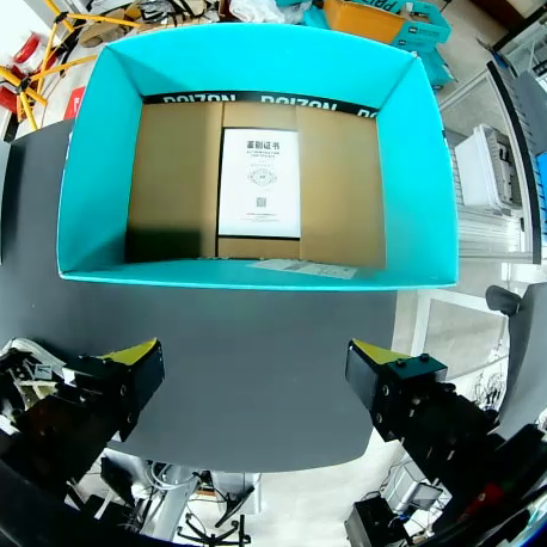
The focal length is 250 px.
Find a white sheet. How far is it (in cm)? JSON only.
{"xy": [259, 183], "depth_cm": 34.8}
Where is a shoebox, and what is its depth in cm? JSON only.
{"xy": [100, 177], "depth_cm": 25.6}
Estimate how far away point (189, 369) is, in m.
0.349
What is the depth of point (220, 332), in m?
0.349
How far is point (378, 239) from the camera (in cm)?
34.8
